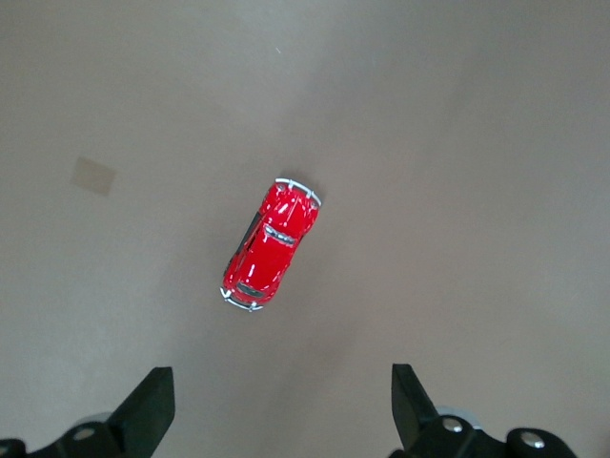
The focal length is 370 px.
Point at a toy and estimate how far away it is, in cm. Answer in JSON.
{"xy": [271, 245], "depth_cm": 29.1}
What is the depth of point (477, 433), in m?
0.10
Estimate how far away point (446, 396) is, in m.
0.38
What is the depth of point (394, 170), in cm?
32.5
